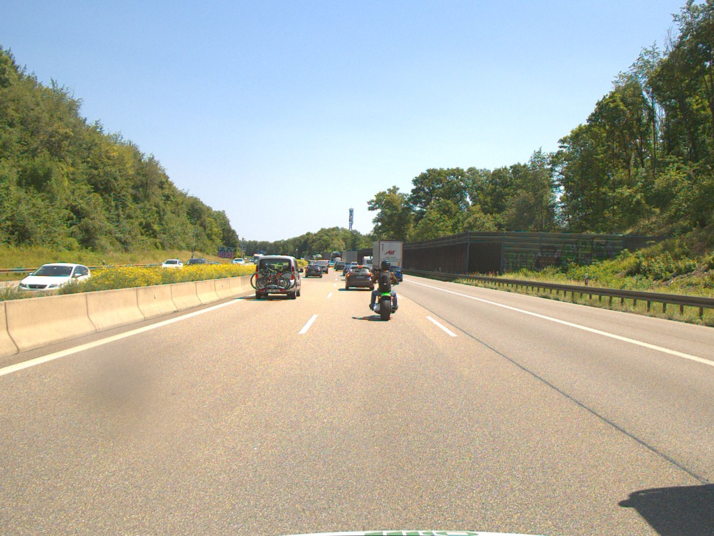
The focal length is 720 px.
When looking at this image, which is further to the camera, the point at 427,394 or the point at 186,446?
the point at 427,394

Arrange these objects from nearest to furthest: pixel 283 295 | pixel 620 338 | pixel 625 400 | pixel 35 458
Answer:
1. pixel 35 458
2. pixel 625 400
3. pixel 620 338
4. pixel 283 295

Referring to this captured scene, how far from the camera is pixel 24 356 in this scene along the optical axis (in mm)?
12019

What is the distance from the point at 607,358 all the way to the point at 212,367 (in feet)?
22.1

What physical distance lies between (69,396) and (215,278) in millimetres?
21477

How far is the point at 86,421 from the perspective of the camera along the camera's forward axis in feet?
23.5

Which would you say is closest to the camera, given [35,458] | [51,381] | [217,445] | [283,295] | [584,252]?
[35,458]

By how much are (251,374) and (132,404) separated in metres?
2.45

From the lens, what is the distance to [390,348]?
13.7 meters

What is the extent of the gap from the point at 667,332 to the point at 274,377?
11821mm

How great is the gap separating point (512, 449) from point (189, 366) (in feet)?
20.5

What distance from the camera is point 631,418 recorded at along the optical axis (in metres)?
7.40

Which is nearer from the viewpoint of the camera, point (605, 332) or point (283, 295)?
point (605, 332)

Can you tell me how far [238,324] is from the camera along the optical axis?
737 inches

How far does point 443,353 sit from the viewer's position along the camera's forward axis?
12.8 metres

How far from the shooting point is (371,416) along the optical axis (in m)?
7.46

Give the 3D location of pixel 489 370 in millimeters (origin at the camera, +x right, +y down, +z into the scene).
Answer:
(2023, 1477, 10912)

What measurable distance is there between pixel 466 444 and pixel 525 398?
250cm

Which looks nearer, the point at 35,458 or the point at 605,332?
the point at 35,458

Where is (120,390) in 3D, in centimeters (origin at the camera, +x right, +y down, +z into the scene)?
(-289, 142, 894)

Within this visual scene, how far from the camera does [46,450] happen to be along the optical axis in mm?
6017

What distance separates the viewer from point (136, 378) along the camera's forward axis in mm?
9942

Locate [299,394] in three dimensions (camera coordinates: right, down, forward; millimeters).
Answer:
(-687, 1446, 8705)
